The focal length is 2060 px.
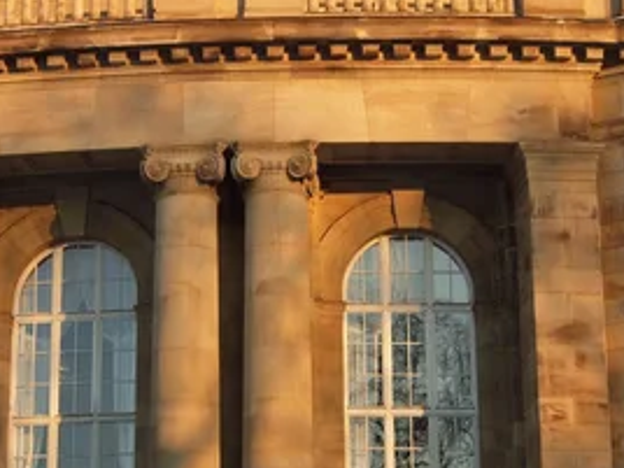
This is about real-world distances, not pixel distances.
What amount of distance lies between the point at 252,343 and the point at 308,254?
1.57 metres

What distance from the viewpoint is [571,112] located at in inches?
1145

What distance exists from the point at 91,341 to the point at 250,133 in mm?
4224

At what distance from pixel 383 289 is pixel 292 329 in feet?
8.63

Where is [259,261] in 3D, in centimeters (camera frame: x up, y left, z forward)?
(-39, 73, 2860)

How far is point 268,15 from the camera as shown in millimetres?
28970

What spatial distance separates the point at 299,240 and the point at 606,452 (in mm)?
5061

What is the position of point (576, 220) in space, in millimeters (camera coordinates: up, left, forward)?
(198, -3653, 28667)

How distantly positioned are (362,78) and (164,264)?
3844mm

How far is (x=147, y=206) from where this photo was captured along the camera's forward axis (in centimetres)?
3065

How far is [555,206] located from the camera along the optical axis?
1128 inches

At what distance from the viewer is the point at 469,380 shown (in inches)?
1185

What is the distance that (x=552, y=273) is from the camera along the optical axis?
28.4m

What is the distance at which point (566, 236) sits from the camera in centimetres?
2858

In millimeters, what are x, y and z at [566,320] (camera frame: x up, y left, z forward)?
(-1164, -3459, 28215)

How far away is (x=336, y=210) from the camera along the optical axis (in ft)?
100

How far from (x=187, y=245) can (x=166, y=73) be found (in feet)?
8.37

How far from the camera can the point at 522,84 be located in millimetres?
29162
